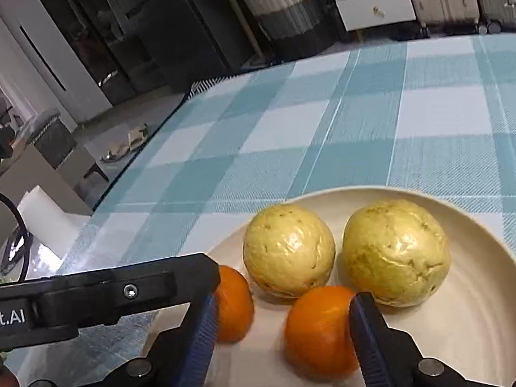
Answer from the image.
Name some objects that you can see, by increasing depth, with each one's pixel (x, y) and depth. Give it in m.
orange fruit: [318, 343], 0.135 m
orange fruit: [236, 306], 0.167 m
white paper roll: [43, 218], 0.510 m

